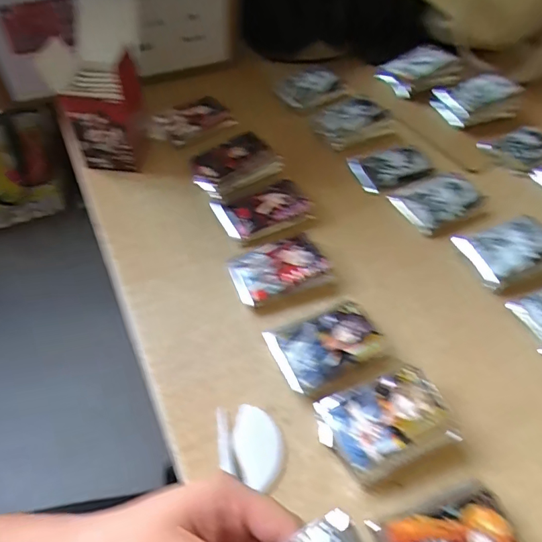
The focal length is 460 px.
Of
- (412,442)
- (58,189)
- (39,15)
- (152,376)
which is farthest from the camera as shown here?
(58,189)

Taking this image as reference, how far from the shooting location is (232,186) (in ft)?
1.66

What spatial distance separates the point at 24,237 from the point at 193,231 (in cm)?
80.0

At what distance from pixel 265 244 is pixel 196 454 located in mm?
208

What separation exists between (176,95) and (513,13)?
49.5cm

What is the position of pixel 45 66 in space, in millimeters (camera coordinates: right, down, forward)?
(-241, -219, 492)

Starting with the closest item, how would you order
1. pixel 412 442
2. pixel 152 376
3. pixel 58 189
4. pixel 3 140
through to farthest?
pixel 412 442 < pixel 152 376 < pixel 3 140 < pixel 58 189

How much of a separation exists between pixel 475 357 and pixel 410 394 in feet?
0.33

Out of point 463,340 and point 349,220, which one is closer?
point 463,340

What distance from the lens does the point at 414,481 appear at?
13.84 inches

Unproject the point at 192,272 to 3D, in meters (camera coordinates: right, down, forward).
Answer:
(-0.077, 0.001, 0.448)

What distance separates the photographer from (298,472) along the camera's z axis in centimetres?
35.4

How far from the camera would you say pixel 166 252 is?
455 millimetres

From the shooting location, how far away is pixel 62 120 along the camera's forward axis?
45.1cm

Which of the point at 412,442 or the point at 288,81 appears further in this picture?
the point at 288,81

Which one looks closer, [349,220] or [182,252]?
[182,252]

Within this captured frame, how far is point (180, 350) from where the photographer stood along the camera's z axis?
0.41 m

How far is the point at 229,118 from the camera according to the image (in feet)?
1.84

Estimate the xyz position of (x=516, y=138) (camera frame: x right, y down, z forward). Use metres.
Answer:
(0.318, -0.172, 0.596)

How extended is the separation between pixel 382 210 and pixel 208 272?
215 mm

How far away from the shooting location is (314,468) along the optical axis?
1.173 feet

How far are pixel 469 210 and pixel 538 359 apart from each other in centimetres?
17.4

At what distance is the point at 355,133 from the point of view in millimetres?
576
